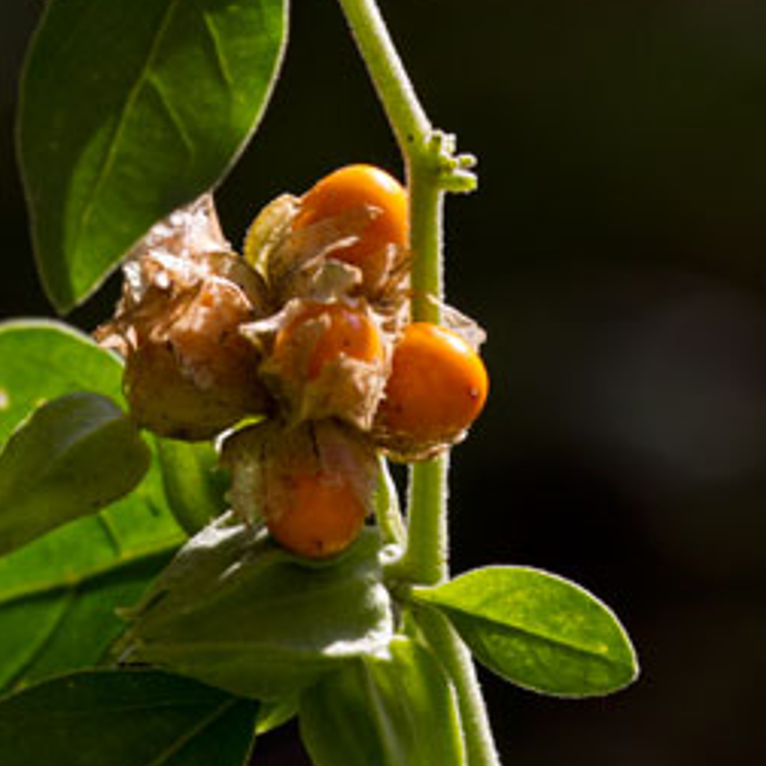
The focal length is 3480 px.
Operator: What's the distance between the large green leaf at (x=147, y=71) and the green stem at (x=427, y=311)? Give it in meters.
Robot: 0.023 metres
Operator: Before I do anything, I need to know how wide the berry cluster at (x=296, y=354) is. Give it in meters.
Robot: 0.020 metres
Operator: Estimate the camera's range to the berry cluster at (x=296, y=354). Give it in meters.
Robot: 0.202 metres
